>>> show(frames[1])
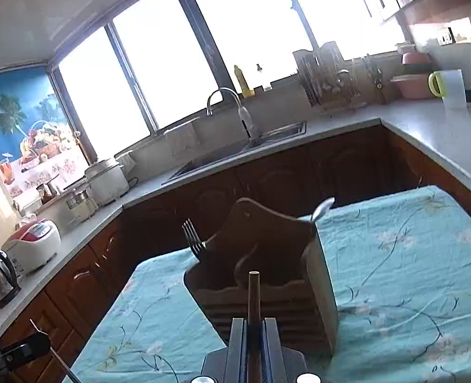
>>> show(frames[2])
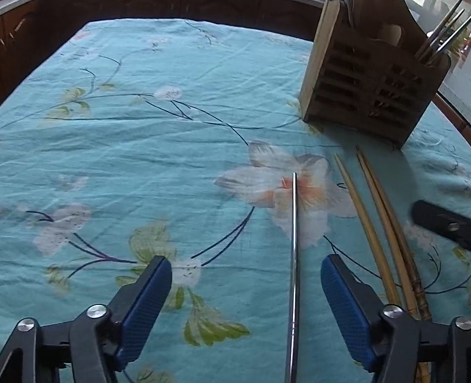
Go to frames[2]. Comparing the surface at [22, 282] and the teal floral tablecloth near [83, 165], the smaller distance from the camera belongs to the surface at [22, 282].
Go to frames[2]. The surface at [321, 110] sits 1 ft from the camera.
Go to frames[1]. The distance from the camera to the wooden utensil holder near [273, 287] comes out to 1 ft.
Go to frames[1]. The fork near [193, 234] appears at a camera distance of 1 ft.
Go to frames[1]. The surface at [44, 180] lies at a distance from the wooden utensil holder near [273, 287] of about 7 ft.
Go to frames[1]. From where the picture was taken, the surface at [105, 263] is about 4 ft away.
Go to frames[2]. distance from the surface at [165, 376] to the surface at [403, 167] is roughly 1 ft
